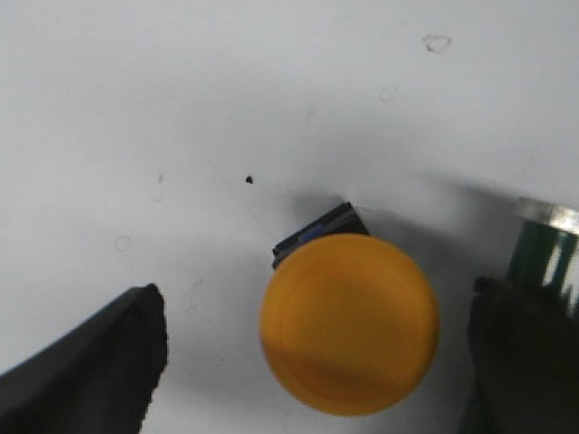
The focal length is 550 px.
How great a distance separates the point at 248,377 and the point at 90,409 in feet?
0.37

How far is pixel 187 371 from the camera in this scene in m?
0.20

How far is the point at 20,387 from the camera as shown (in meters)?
0.08

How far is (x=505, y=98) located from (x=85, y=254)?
0.15 meters

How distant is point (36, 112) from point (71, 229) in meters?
0.04

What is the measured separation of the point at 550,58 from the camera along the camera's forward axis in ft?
0.60

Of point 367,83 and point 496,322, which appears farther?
point 367,83

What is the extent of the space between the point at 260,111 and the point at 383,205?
5.4 cm

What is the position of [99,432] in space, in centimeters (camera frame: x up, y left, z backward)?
(-3.4, 3.0, -9.2)

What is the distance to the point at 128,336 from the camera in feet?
0.34

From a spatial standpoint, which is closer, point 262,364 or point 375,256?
point 375,256

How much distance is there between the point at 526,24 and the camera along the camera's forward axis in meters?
0.18

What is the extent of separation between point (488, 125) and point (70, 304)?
15.7 cm

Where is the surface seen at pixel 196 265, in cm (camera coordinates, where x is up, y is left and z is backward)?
(-1.7, 3.2, -19.6)

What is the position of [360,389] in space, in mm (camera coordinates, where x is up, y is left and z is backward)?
(-36, -15, -118)

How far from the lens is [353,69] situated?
0.19m

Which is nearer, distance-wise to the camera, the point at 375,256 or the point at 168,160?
the point at 375,256

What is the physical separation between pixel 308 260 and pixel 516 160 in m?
0.10

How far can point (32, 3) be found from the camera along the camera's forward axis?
7.61 inches

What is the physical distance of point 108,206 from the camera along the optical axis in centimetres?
19.6

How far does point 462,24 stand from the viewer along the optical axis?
0.18m
